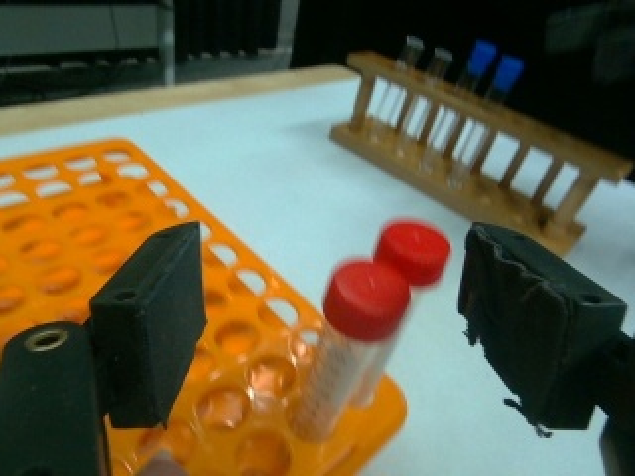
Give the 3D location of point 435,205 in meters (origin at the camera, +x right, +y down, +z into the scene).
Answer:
(0.103, -0.029, 0.385)

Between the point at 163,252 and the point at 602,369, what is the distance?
0.08 metres

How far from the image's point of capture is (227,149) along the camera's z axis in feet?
1.29

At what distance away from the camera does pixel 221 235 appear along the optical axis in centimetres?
22.2

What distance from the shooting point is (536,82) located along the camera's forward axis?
35.30 inches

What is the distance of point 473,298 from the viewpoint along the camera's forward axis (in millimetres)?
96

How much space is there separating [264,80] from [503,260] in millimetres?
579

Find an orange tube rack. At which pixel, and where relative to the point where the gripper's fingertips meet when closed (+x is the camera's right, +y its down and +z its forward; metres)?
(22, 229), offset (-0.146, -0.012, 0.086)

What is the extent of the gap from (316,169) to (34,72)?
202.2cm

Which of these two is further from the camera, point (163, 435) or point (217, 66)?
point (217, 66)

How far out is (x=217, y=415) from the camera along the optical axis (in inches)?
5.86

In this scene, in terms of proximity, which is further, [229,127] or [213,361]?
[229,127]

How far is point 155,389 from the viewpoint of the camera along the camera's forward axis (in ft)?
0.24

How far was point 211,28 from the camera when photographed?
2.28 metres

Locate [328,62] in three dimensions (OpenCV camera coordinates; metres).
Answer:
(0.035, -0.605, 1.488)

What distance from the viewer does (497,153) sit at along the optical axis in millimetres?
499

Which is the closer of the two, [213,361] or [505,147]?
[213,361]

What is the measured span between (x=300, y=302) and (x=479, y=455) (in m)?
0.11
